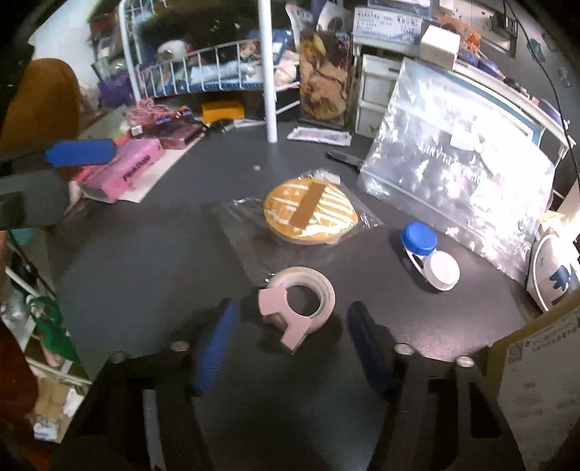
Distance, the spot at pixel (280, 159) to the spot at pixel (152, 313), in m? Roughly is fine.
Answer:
0.20 metres
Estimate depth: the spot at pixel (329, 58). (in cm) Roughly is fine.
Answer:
22 centimetres
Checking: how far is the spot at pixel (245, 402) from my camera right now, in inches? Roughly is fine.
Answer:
4 inches
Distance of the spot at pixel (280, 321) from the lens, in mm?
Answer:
118 millimetres
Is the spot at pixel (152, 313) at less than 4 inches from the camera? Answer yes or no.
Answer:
No
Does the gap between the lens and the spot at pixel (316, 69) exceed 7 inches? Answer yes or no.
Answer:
Yes
